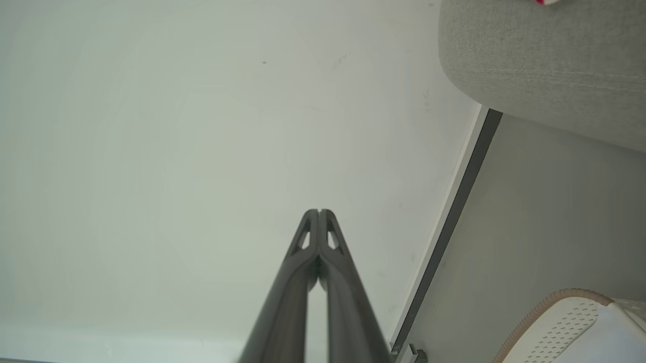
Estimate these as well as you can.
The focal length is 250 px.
Q1. Tell me if the point at (502, 128) is nearer to the camera than 300 mm. (Y/N)
A1. N.

Q2. Report the depth value at the point at (380, 165). (Unit: mm)
A2. 669 mm.

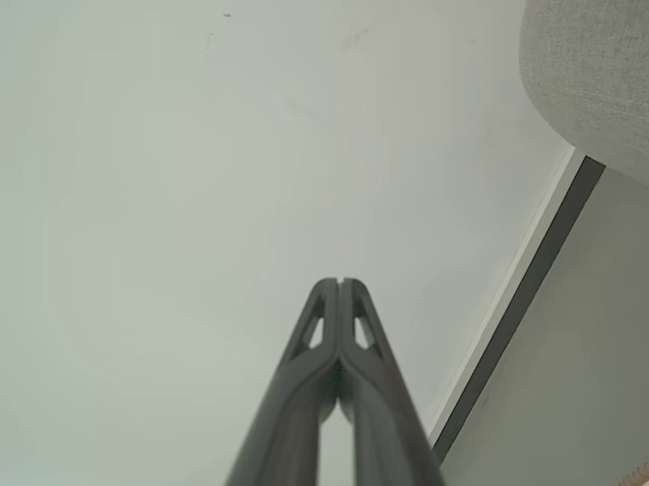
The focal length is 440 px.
Q3. Tell me if the point at (377, 163) is nearer to the camera than 330 mm. (Y/N)
A3. N.

Q4. Report the depth value at the point at (576, 449). (Unit: mm)
A4. 603 mm.

